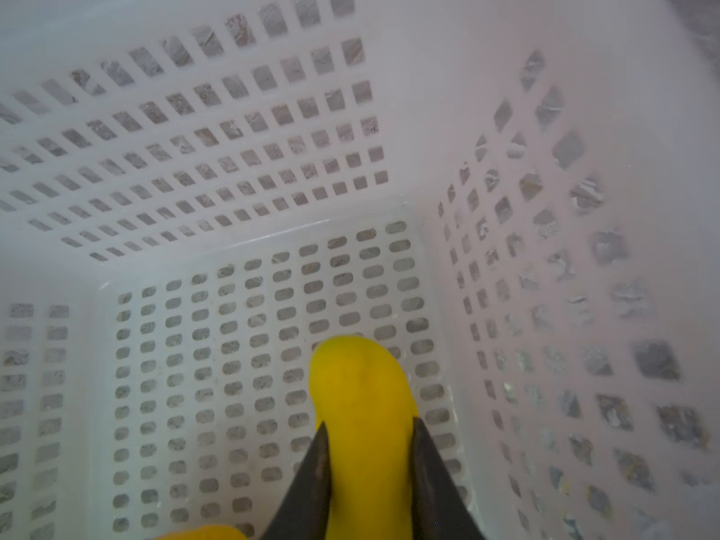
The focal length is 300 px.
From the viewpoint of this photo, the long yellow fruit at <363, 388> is 83 millimeters away.
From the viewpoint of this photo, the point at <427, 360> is 146 millimeters away.
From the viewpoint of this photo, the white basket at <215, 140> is 117 millimeters away.
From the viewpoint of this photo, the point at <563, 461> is 82 millimeters away.
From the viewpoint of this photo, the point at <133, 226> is 153 millimeters away.
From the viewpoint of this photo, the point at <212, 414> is 160 millimeters away.
